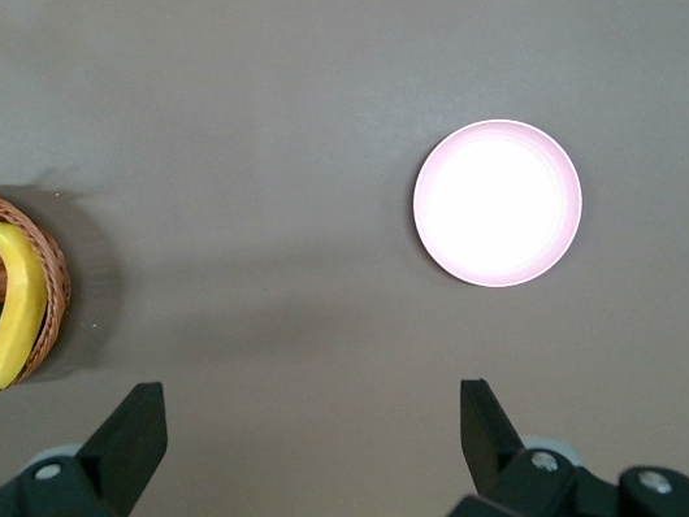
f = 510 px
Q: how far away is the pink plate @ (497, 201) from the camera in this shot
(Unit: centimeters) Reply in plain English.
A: The z-distance from the camera to the pink plate @ (497, 201) is 61 cm.
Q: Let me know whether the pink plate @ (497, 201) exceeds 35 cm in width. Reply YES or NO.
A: NO
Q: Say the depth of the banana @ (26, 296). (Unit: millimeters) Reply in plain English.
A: The banana @ (26, 296) lies at roughly 571 mm from the camera.
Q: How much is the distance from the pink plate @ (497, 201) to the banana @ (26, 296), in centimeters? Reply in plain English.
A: The actual distance between the pink plate @ (497, 201) and the banana @ (26, 296) is close to 56 cm.
